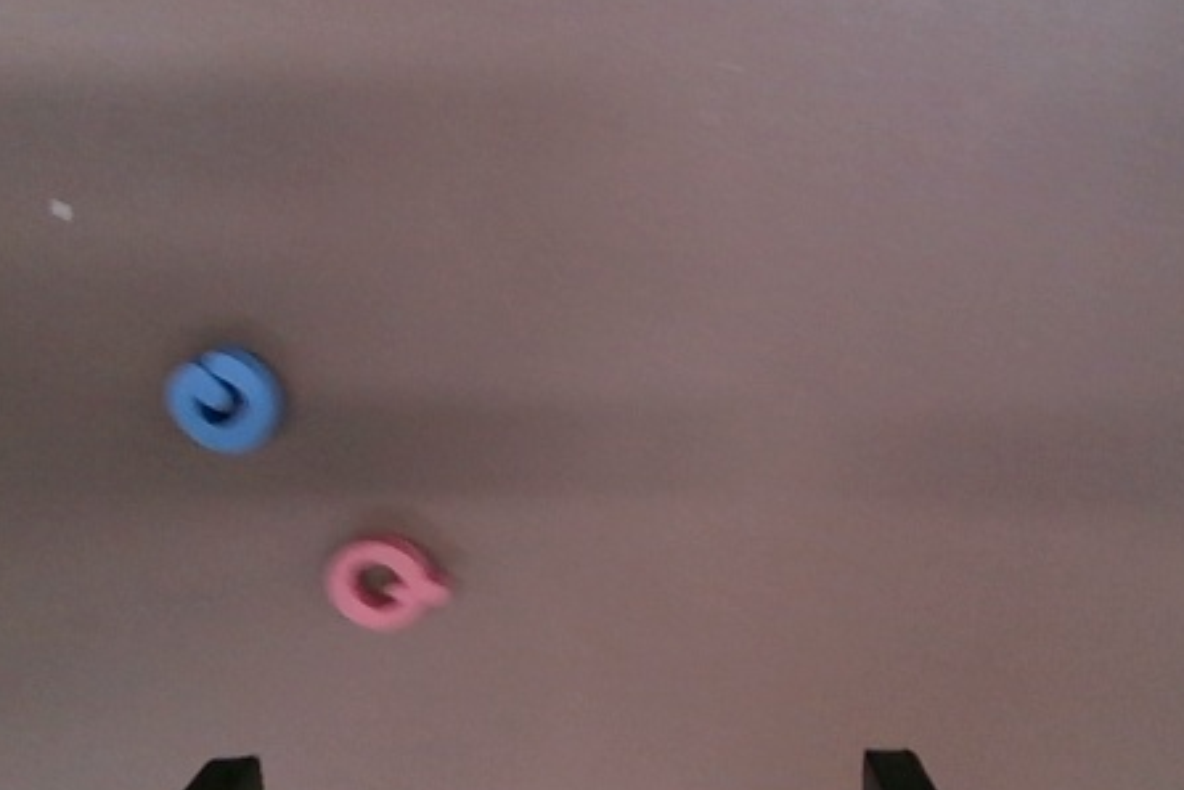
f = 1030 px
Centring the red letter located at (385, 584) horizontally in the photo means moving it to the right.
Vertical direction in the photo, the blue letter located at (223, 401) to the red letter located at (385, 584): down.
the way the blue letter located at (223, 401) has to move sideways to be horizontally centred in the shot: right.
